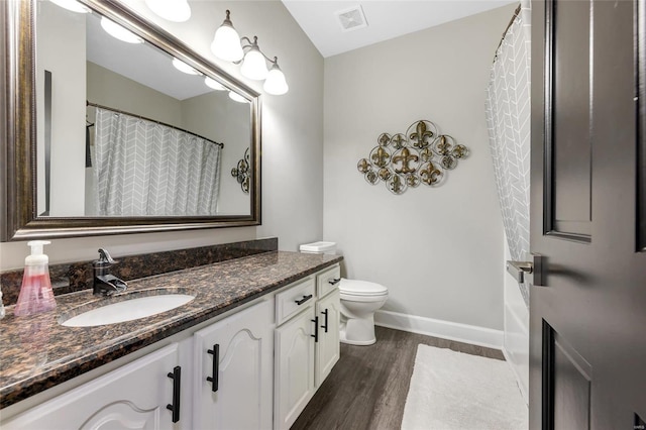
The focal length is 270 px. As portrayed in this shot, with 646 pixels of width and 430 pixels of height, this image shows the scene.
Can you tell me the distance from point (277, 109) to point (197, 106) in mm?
724

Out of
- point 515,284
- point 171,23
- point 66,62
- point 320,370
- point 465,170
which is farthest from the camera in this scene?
point 465,170

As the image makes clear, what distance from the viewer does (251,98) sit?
69.7 inches

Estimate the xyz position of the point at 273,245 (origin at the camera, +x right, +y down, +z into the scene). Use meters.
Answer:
(-0.36, 0.22, 1.96)

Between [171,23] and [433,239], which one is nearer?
[171,23]

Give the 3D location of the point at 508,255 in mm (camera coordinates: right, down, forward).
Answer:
(1397, 308, 2062)

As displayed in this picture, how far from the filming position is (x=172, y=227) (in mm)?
1262

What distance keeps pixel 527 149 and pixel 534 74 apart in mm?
685

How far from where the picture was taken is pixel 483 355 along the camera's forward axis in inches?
82.3

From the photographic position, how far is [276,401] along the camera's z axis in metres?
1.14

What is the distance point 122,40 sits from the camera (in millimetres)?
1100

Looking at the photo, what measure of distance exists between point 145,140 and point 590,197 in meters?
1.46

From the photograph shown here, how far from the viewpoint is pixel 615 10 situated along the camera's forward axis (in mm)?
378

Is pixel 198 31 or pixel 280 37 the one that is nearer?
pixel 198 31

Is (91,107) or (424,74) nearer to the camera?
(91,107)

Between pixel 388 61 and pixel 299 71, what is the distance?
88 cm

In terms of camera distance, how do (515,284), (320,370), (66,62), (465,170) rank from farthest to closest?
(465,170), (515,284), (320,370), (66,62)

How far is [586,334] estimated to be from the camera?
445 millimetres

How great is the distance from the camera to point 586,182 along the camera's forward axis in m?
0.46

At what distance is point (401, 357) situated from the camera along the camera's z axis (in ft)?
6.73

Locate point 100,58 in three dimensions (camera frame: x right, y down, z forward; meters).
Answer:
(-0.84, -0.59, 1.03)

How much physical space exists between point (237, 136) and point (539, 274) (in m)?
1.60

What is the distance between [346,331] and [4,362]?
210cm
